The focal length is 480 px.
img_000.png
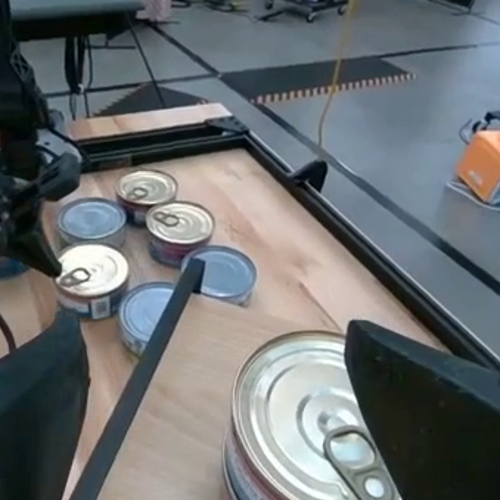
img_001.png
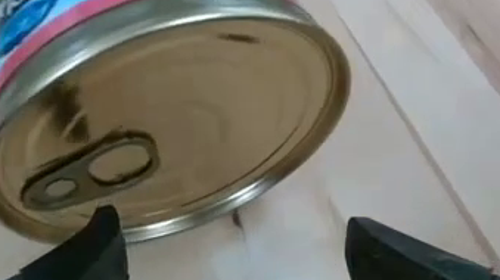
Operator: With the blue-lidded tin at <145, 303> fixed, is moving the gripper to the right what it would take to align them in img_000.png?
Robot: No
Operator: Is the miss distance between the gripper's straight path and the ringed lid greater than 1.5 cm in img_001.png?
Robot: Yes
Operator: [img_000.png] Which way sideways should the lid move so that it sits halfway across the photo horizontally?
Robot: right
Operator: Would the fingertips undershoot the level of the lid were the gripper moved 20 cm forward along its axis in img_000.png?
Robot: Yes
